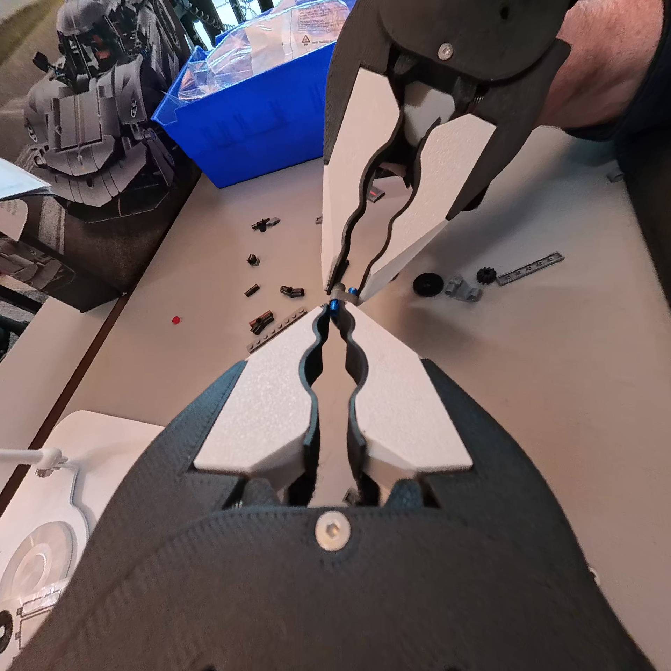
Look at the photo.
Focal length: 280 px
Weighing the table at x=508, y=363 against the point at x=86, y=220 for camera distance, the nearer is the table at x=508, y=363.
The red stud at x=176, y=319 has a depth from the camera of 12.0 inches.
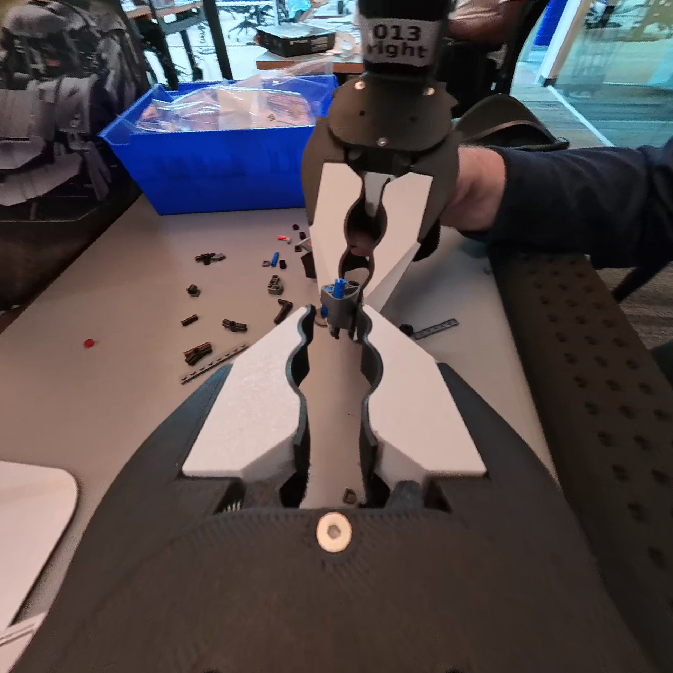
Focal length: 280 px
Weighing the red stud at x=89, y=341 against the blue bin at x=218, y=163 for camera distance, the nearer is the red stud.
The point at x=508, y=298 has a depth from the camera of 11.3 inches.
